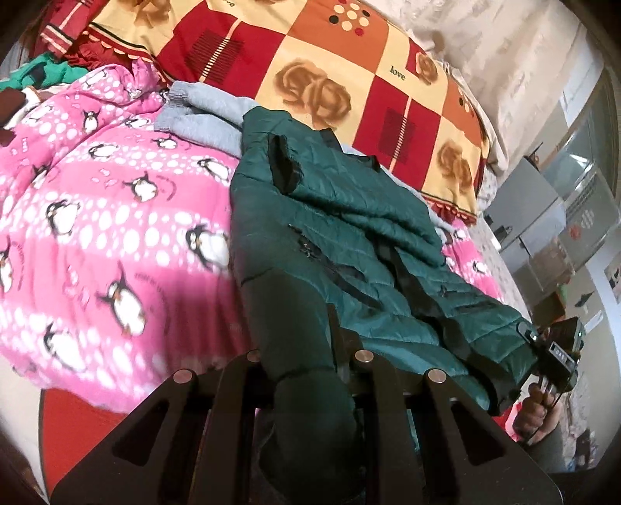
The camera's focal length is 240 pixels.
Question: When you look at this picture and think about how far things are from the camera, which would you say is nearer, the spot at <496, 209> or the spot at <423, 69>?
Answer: spot at <423, 69>

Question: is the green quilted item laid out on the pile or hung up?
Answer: It's laid out on top of the pile of fabrics.

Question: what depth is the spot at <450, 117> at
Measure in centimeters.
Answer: 60.9

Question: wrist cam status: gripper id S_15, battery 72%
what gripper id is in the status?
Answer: Gripper id S_15

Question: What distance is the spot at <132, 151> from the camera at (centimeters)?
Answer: 26.4

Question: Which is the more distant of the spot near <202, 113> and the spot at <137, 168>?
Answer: spot near <202, 113>

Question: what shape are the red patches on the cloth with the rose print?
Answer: The red patches are roughly square.

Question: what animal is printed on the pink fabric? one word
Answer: Penguin

